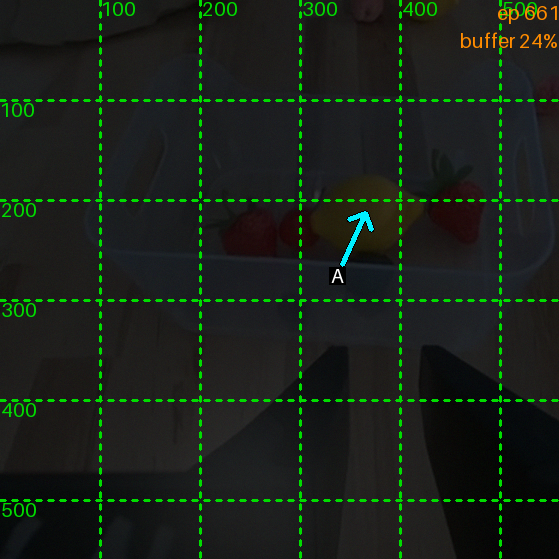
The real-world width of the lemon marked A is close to 4.9 centimetres.
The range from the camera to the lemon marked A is 26.9 centimetres.
